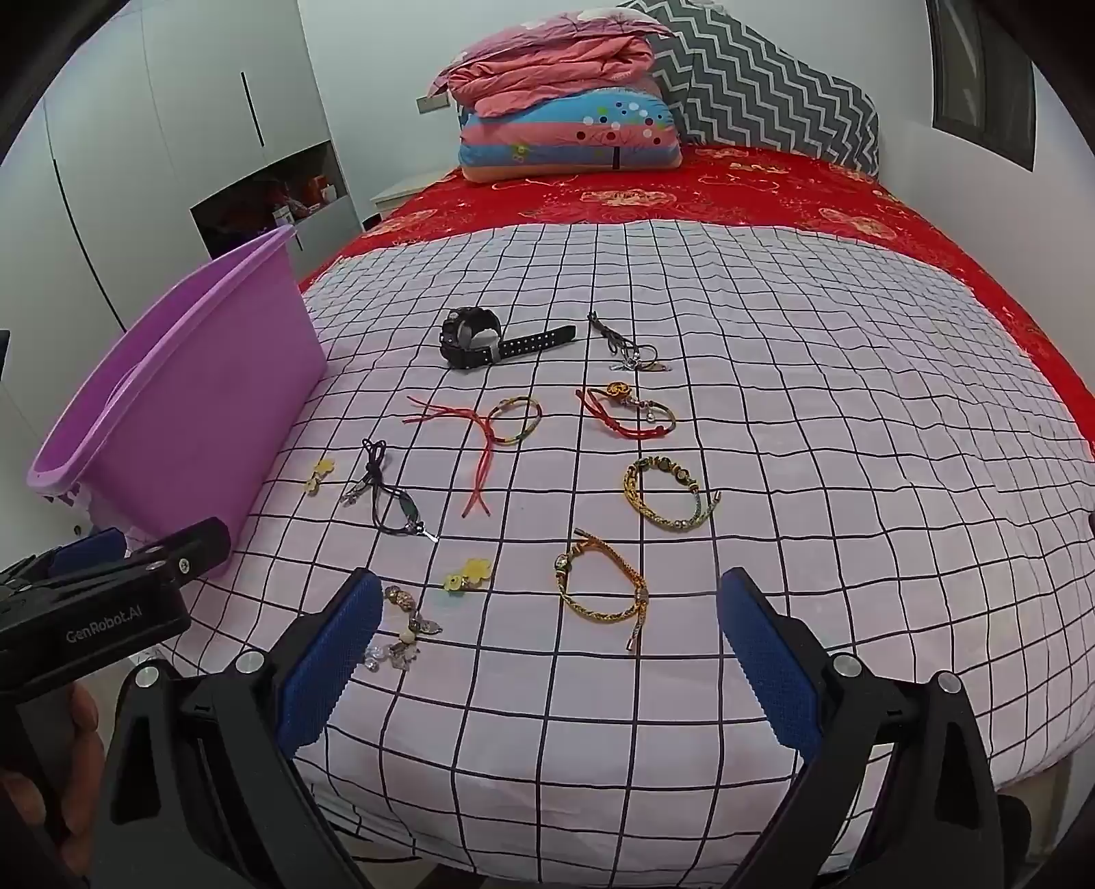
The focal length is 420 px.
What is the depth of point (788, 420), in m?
0.314
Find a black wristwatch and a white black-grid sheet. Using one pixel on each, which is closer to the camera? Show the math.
Black wristwatch: pixel (465, 322), depth ≈ 41.6 cm
White black-grid sheet: pixel (903, 476), depth ≈ 25.7 cm
Compare the depths: 25.7 < 41.6
Answer: white black-grid sheet
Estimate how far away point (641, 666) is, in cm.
21.2
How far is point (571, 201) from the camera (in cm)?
80.9
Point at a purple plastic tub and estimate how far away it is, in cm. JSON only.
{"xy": [191, 436], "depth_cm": 24.7}
